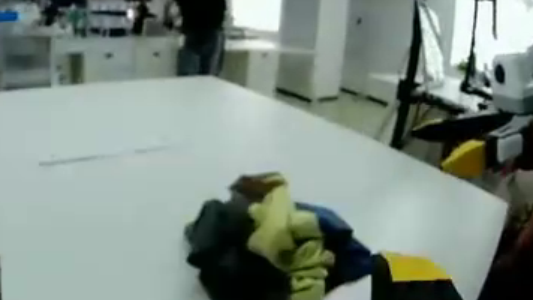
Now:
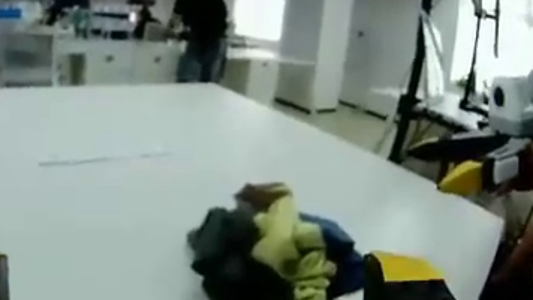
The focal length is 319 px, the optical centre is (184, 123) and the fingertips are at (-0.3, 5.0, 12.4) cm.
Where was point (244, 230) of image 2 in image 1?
[239, 221]
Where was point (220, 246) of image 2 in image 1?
[216, 239]
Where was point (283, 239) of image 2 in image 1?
[278, 229]
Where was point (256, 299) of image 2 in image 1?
[253, 291]
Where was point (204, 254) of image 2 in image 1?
[200, 247]
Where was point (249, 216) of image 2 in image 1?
[243, 207]
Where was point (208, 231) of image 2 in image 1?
[204, 224]
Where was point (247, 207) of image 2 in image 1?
[241, 199]
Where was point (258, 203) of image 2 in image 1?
[252, 194]
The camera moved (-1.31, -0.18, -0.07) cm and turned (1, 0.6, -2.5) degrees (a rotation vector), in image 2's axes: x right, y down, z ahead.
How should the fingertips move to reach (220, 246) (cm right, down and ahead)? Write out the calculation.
Match in image 1: (216, 239)
Lens distortion: too large to triangulate
Estimated depth ≈ 28.2 cm
Right of the camera ≈ 3.4 cm
Down from the camera ≈ 11.6 cm
Offset = (right, down, depth) − fingertips = (3.4, 11.6, 28.2) − (-0.3, 5.0, 12.4) = (3.7, 6.6, 15.8) cm
Between the fingers? no
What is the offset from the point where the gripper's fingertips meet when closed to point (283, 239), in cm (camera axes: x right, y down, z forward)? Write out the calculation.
Match in image 1: (278, 229)
Lens distortion: too large to triangulate
Estimated depth ≈ 27.0 cm
Right of the camera ≈ 9.1 cm
Down from the camera ≈ 10.7 cm
Offset = (right, down, depth) − fingertips = (9.1, 10.7, 27.0) − (-0.3, 5.0, 12.4) = (9.4, 5.7, 14.6) cm
Between the fingers? no
